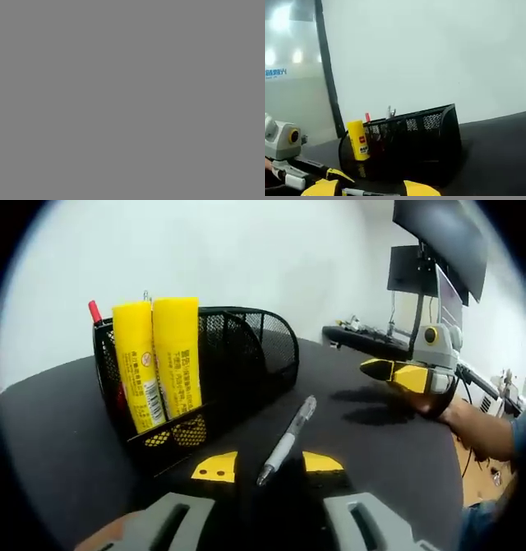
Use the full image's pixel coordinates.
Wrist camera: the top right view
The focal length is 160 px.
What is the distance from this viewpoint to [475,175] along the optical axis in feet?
0.604

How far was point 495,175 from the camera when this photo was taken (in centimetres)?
16.4

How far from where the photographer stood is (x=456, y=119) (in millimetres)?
296

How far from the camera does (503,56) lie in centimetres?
44.2

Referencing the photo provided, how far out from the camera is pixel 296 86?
0.914 metres

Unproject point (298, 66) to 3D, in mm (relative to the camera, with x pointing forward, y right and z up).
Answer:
(949, -674, 237)

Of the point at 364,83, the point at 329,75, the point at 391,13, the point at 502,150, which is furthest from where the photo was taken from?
the point at 329,75

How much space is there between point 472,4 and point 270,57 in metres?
1.177

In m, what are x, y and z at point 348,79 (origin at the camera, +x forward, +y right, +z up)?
(0.981, -0.300, 0.123)

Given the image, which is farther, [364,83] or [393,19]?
[364,83]

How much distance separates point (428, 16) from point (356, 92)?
614 mm

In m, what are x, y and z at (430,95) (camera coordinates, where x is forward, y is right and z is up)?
(0.646, 0.146, 0.014)

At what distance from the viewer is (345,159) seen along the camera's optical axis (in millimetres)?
298

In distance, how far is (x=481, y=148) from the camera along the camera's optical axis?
27.7 centimetres

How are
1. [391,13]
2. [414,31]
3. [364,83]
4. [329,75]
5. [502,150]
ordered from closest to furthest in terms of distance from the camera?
[502,150], [414,31], [391,13], [364,83], [329,75]

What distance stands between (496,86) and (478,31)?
203 mm

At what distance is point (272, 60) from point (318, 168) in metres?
0.957

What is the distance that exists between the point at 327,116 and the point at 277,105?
1.227 feet

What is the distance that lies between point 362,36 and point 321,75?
1.523ft

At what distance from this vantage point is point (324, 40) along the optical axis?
1117 mm

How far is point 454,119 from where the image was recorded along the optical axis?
0.280 metres

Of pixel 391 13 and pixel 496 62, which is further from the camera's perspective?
pixel 391 13

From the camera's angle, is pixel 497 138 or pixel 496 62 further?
pixel 496 62
